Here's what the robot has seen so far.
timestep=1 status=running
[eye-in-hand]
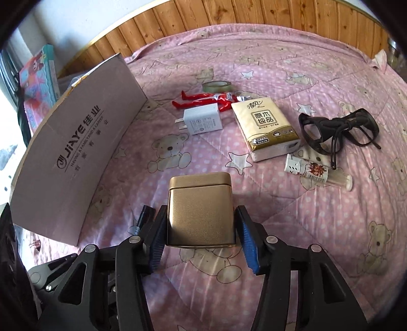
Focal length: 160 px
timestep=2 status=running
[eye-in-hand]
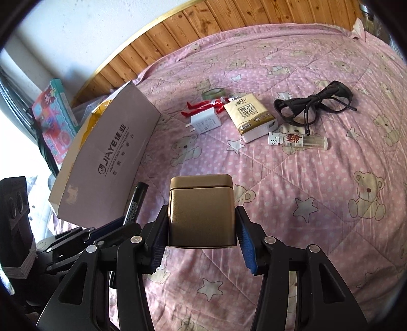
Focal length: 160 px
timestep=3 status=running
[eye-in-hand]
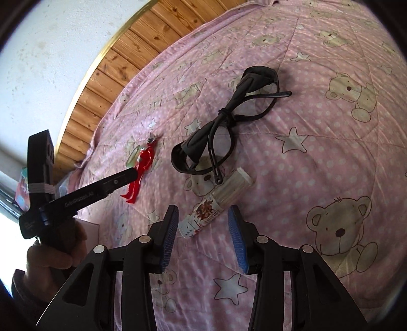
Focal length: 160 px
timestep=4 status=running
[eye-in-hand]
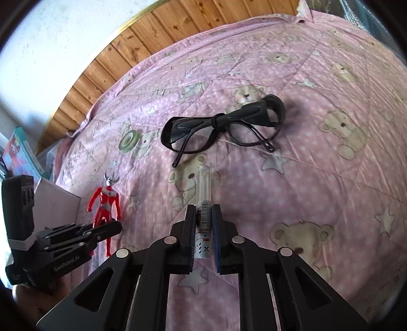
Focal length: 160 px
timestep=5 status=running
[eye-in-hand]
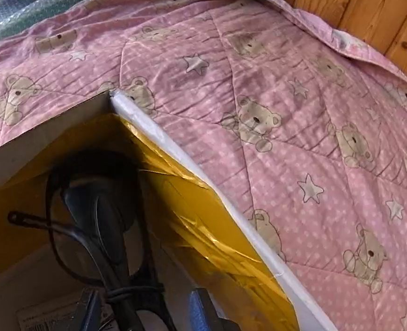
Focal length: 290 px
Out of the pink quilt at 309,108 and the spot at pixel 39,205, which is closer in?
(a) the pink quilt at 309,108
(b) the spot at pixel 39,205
(b)
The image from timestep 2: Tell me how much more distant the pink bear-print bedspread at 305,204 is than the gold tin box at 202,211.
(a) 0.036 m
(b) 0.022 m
(a)
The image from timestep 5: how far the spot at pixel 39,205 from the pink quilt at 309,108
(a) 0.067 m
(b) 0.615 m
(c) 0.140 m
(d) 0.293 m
(d)
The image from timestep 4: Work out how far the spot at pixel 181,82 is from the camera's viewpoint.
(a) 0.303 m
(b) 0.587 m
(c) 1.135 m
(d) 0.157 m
(a)
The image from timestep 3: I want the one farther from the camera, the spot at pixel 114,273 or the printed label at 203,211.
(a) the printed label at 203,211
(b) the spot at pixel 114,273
(a)
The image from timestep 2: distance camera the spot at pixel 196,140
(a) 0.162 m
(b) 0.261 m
(b)
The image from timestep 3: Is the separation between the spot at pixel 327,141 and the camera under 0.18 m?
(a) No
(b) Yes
(b)
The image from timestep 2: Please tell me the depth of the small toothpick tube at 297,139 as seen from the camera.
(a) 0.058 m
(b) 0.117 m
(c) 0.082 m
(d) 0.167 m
(d)
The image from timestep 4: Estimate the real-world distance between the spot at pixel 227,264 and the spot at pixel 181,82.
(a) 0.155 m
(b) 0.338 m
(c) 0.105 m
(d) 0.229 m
(b)
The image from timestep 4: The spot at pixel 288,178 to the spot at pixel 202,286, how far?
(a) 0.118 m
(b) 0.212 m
(a)
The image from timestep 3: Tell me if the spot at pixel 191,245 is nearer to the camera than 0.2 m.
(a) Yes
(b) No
(a)
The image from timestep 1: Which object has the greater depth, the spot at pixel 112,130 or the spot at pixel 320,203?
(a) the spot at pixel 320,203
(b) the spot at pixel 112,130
(b)
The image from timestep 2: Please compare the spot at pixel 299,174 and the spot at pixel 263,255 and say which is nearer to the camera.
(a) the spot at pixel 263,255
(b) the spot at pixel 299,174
(a)
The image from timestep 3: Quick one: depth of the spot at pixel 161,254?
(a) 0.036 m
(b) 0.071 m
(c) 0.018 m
(b)
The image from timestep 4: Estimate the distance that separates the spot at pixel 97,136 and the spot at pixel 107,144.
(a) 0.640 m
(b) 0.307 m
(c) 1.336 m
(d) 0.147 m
(d)
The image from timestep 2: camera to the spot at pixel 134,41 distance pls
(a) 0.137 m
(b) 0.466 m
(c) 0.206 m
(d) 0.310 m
(b)
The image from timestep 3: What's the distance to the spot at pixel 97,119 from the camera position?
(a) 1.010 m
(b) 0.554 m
(b)
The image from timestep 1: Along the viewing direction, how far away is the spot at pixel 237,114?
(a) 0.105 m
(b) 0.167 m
(b)
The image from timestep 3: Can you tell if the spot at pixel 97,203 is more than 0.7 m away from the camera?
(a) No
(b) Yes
(a)
